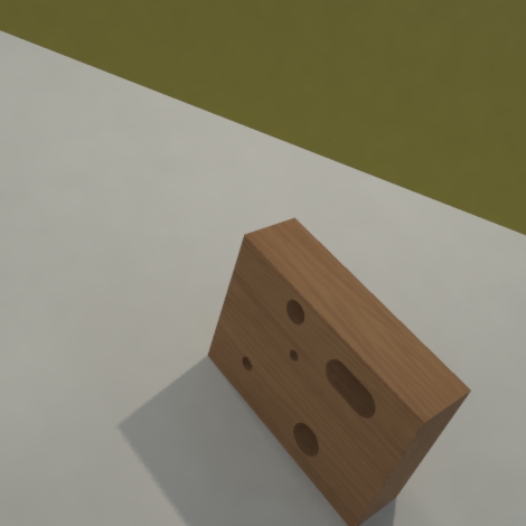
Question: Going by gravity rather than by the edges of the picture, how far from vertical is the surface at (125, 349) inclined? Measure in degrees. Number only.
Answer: 90

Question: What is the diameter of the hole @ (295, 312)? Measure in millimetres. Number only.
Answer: 15

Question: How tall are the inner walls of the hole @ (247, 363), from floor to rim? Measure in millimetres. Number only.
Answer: 6

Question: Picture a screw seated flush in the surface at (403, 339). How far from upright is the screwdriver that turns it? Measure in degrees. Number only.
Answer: 0

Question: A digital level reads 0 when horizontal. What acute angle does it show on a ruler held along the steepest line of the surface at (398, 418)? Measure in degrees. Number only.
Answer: 90

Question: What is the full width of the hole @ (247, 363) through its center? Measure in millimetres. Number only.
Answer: 10

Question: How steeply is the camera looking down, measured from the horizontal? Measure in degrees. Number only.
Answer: 41

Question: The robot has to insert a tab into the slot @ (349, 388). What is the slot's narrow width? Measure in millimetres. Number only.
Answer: 20

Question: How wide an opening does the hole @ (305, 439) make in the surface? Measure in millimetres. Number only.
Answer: 22

